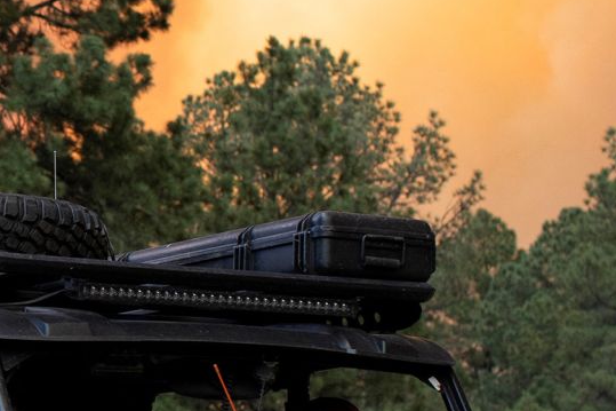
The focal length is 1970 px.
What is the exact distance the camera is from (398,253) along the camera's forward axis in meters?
6.55

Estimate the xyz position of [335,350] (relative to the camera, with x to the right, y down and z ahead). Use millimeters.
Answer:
(83, 441, 6007)

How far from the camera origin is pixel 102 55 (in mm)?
24899

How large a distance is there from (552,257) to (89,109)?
26.2m

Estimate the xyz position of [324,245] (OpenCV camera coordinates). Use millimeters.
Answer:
(51, 129, 6397)

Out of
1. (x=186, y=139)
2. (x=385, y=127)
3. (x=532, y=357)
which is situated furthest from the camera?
(x=385, y=127)

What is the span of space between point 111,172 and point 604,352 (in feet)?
58.5

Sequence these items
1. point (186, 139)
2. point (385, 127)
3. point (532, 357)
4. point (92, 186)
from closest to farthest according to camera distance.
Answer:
point (92, 186), point (186, 139), point (532, 357), point (385, 127)

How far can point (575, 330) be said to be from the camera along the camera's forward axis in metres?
40.9

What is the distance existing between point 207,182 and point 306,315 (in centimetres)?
2062

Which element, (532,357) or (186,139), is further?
(532,357)

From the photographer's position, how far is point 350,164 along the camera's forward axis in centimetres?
2789

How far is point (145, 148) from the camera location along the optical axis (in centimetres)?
2498

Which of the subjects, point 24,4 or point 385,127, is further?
point 385,127

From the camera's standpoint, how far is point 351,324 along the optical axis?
21.5ft

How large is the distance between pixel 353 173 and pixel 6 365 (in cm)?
2255

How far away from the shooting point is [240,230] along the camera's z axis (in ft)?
22.2

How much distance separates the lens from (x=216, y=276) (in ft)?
19.5

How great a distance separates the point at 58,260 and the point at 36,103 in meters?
18.7

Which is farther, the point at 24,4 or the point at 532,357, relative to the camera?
the point at 532,357

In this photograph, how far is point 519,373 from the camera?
46.9 m

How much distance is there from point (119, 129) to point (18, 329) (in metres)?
19.5

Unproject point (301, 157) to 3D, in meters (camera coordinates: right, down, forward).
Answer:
(-0.10, -0.66, 27.30)
